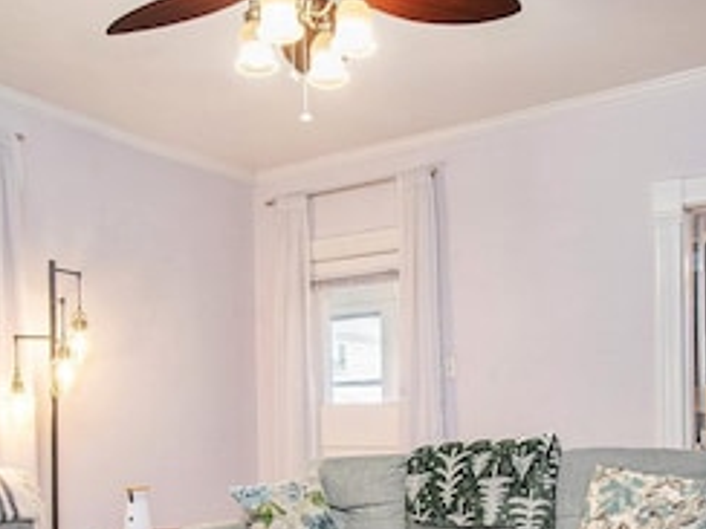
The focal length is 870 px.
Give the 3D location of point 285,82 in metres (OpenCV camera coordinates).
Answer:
(-0.31, -0.82, 4.20)

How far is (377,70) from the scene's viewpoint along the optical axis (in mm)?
4064

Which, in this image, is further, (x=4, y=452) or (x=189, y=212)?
(x=189, y=212)

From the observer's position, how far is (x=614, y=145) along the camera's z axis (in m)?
4.35

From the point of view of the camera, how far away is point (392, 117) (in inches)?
185

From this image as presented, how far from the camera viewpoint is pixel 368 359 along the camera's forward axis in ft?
16.9

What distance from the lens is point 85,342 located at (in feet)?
14.0

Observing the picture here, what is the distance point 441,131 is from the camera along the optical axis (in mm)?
4901

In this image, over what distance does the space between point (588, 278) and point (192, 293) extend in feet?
7.35

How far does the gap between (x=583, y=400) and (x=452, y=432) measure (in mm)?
746

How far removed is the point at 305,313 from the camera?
17.2ft

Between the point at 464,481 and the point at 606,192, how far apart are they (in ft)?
5.89

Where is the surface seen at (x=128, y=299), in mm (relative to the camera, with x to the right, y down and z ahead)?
(-1203, 205, 4705)

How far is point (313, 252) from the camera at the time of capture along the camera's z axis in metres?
5.33

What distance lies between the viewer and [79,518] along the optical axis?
4236 mm

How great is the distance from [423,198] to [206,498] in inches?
84.3

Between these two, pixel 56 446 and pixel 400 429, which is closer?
pixel 56 446

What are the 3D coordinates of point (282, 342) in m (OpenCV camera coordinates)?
(-0.43, 0.49, 5.27)

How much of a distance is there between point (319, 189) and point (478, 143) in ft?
3.46

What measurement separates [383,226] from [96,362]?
1.78 meters
